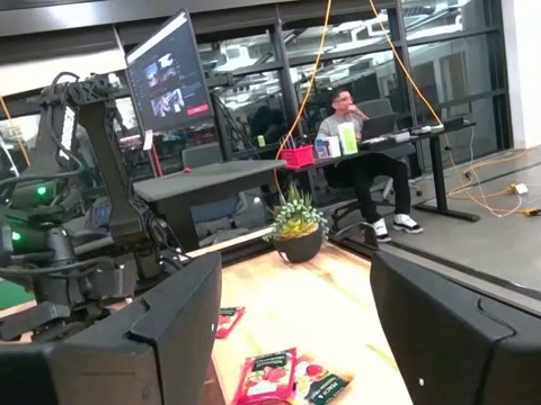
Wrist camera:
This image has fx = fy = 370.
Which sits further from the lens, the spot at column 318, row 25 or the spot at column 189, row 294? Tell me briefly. I'd go with the spot at column 318, row 25.
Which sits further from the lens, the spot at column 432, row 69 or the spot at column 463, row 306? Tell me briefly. I'd go with the spot at column 432, row 69.
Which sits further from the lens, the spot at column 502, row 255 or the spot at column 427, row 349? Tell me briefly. I'd go with the spot at column 502, row 255.
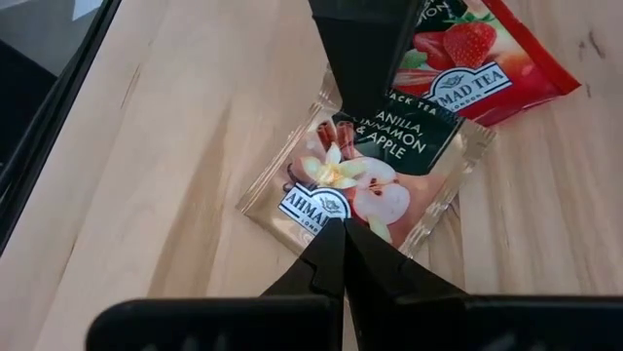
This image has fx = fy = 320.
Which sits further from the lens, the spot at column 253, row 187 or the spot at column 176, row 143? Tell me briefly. I'd go with the spot at column 176, row 143.
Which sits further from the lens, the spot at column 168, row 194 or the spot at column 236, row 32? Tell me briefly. I'd go with the spot at column 236, row 32.
